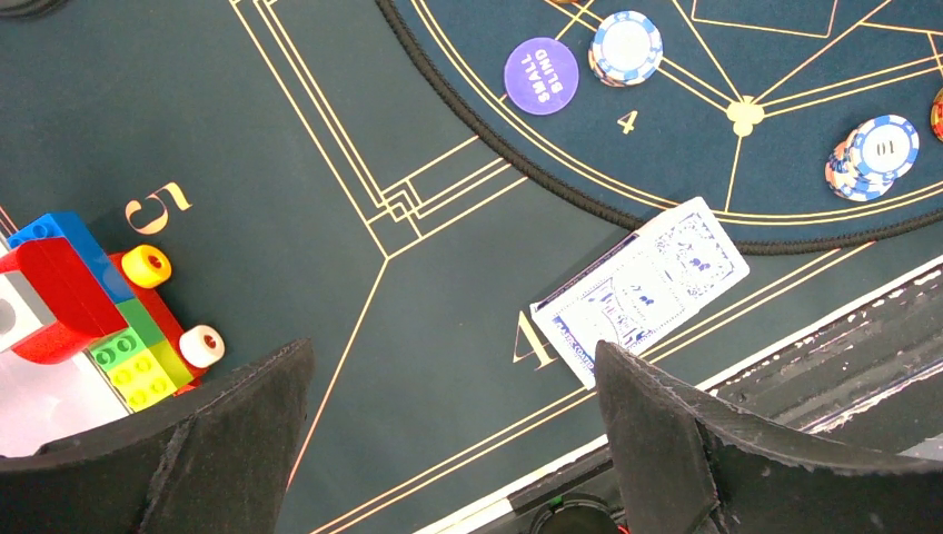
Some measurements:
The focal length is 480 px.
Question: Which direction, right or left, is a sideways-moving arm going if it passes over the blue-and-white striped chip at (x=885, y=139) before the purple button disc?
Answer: left

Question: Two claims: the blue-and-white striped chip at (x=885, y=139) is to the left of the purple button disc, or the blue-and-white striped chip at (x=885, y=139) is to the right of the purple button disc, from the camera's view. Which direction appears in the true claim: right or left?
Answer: right

